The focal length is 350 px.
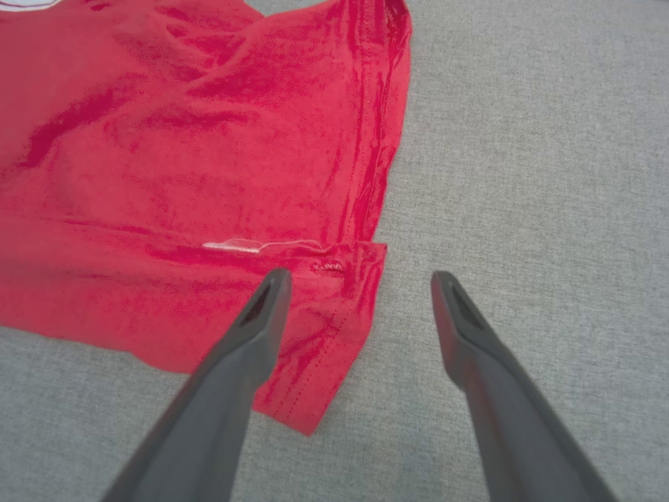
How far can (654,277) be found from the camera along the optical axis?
167 mm

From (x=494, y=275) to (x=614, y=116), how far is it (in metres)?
0.14

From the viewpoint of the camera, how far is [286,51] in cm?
21.3

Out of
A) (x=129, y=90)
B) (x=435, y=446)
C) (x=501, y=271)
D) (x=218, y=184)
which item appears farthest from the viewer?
(x=129, y=90)

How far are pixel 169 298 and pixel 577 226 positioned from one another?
0.21m

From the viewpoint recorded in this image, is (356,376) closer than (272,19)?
Yes

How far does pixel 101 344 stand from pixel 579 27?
0.37m

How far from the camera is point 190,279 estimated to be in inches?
6.65

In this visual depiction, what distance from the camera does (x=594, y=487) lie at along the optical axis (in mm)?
51

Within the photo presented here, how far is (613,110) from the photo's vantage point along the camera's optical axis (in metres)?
0.21

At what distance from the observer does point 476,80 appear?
22.2 centimetres

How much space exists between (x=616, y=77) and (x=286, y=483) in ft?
1.01

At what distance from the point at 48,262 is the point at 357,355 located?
0.535 feet

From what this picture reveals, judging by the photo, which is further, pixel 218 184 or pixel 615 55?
pixel 615 55

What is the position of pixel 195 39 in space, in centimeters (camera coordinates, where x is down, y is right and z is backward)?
(-13.0, -8.6, -21.5)

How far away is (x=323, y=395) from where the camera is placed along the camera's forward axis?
0.499ft

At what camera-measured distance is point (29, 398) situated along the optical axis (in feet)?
0.58

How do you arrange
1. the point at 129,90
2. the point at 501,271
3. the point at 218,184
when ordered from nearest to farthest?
the point at 501,271
the point at 218,184
the point at 129,90

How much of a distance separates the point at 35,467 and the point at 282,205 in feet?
0.57

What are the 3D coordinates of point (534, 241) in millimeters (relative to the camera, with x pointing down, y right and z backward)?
(-5, 103, -178)

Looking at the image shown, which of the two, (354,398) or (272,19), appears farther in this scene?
(272,19)

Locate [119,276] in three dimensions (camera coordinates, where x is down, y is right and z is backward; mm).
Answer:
(12, -105, -174)

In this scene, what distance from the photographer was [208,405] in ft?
0.21
